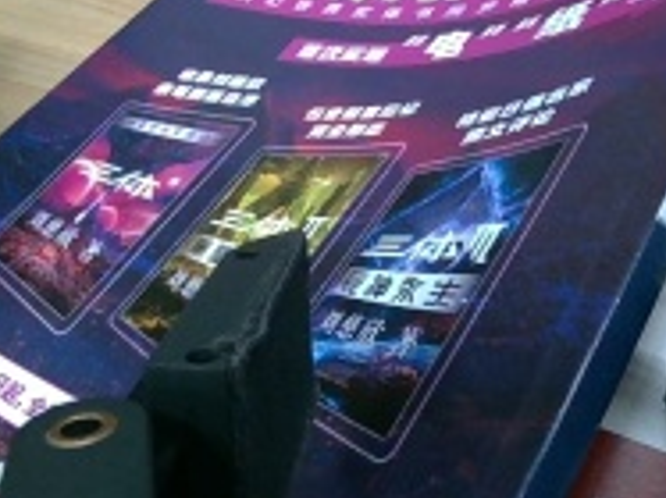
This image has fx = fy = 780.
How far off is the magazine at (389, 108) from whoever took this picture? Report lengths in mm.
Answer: Roughly 187 mm.
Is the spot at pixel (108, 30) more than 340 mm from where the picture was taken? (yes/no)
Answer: No.
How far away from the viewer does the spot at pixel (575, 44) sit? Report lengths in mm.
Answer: Roughly 161 mm.
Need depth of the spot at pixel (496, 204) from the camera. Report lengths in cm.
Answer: Roughly 13.6 cm.
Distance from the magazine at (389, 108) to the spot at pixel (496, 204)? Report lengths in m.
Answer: Roughly 0.059 m.
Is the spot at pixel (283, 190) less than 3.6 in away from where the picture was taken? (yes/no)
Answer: No.
